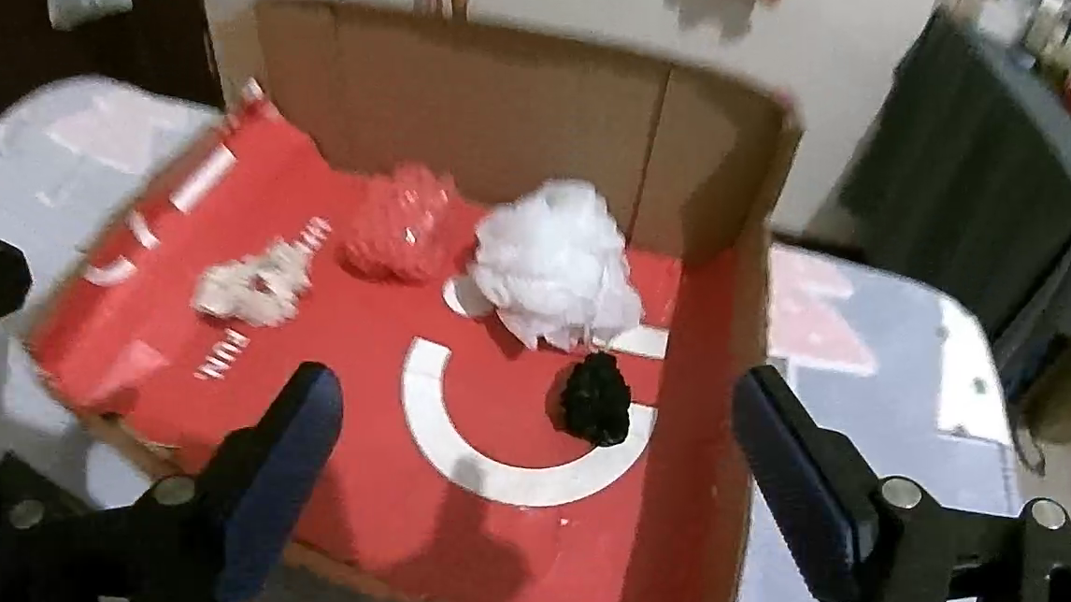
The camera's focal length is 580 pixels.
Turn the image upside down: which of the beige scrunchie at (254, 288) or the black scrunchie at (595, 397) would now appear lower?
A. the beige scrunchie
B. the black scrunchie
A.
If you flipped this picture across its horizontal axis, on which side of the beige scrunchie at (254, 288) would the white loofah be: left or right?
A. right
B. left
A.
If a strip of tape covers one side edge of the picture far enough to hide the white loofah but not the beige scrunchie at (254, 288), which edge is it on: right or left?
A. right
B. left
A.
